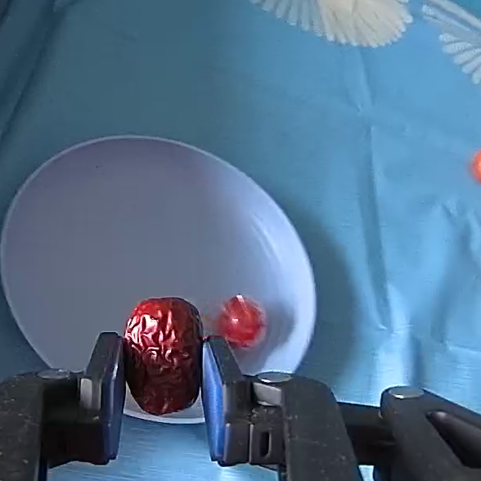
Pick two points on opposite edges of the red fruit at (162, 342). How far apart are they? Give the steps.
Actual span ≈ 2.8 cm
Endpoints: (162, 298), (162, 414)
Span in pixels = 414 - 298 = 116 px
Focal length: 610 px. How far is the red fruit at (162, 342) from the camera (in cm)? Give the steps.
Distance = focal length × actual span / span in pixels = 610 × 2.8 / 116 = 14.7 cm
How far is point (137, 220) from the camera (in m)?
0.387
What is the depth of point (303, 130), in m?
0.503
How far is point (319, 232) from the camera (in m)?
0.442
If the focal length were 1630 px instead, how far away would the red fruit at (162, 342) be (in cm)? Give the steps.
Distance = focal length × actual span / span in pixels = 1630 × 2.8 / 116 = 39.3 cm
